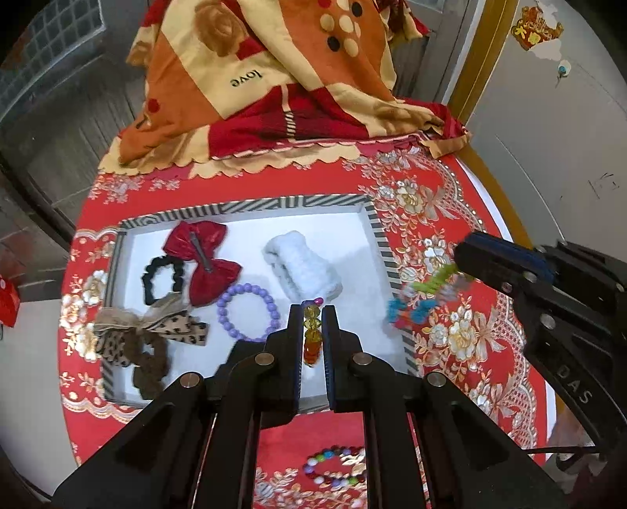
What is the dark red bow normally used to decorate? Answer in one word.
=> Hair
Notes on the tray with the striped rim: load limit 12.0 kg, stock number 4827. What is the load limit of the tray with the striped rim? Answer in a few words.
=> 12.0 kg
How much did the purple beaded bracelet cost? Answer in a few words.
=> Can't tell from the photo.
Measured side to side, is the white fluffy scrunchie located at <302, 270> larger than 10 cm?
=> No
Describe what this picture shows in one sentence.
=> A black gripper reaches over a table with a red floral cloth, where a white tray with a striped rim holds bows, hair ties and a beaded bracelet, with more colourful accessories lying around it.
